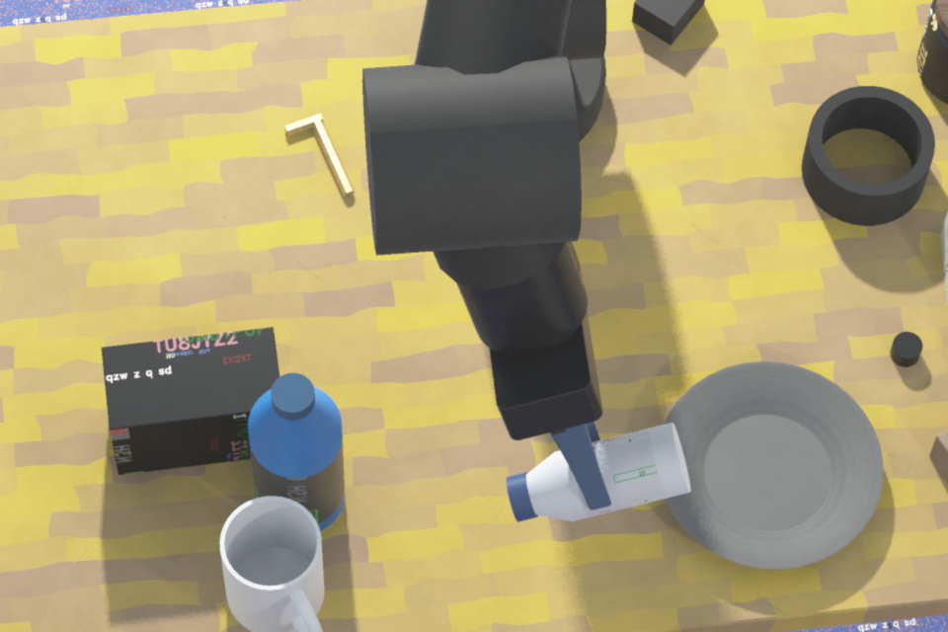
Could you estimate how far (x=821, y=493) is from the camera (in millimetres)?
2299

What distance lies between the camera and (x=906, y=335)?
2.346 metres

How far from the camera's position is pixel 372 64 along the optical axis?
8.072 ft

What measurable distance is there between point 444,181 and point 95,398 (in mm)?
651

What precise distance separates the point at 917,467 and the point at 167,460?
0.550 metres

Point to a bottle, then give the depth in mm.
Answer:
(298,447), 2162 mm

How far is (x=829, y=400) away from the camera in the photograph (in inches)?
91.35

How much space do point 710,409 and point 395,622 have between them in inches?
11.17

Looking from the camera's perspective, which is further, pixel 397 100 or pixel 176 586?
pixel 176 586

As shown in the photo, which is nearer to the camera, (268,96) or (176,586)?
(176,586)

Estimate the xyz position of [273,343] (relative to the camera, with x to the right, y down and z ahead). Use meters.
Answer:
(-0.144, 0.019, 2.259)

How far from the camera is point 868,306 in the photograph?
2.374 meters

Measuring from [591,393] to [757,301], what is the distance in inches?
21.45

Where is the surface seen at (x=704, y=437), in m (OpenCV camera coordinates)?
(0.170, 0.090, 2.314)

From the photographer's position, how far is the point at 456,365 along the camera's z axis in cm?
234.4

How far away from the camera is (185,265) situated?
2378 mm

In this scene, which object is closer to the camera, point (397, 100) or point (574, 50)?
point (397, 100)

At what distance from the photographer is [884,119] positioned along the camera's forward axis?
7.956ft
